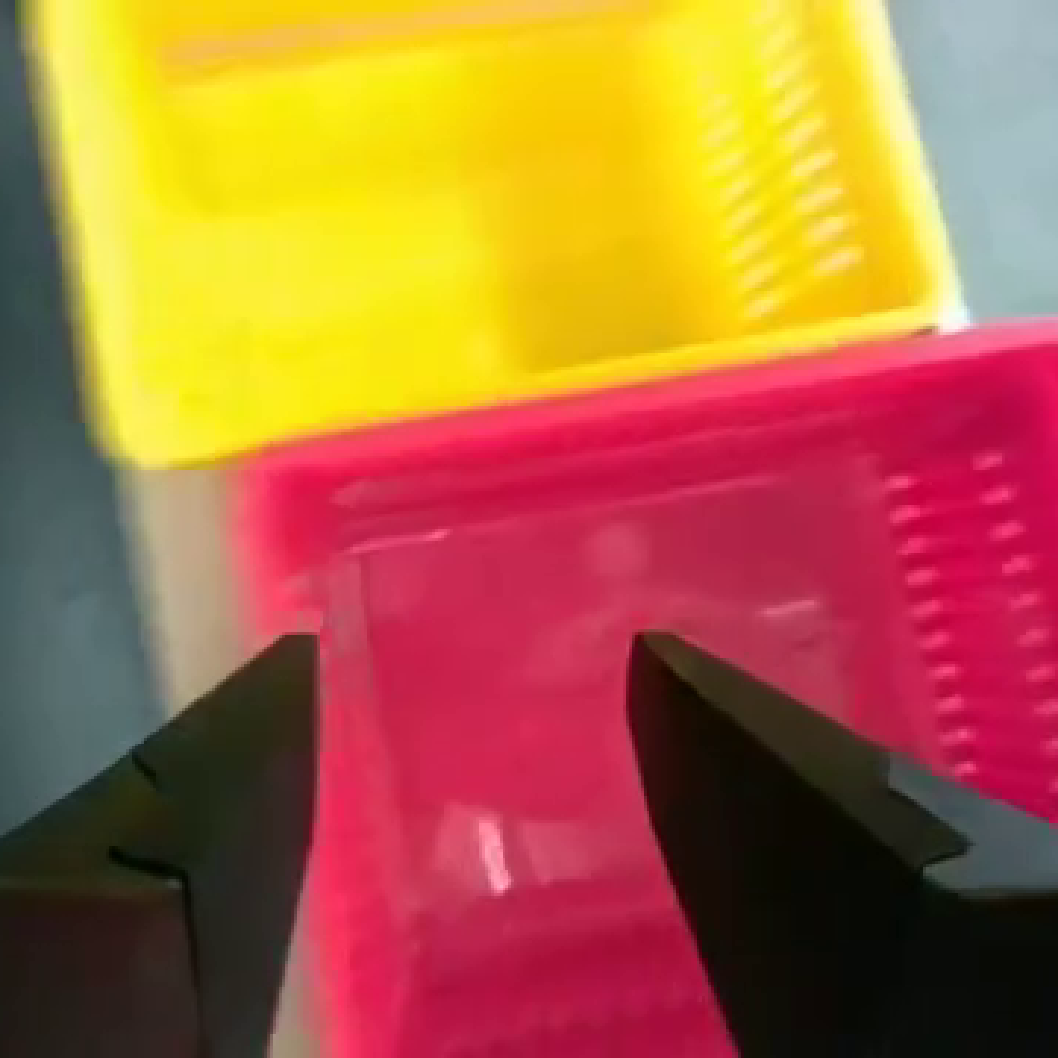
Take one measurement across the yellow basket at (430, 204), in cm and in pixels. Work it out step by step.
Real size ≈ 16.4 cm
Opposite edges: (67, 239), (904, 99)
Apparent size = √((904 - 67)² + (239 - 99)²) = 849 px
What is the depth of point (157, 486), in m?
0.226
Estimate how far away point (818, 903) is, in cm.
7.1
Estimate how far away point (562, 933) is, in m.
0.219
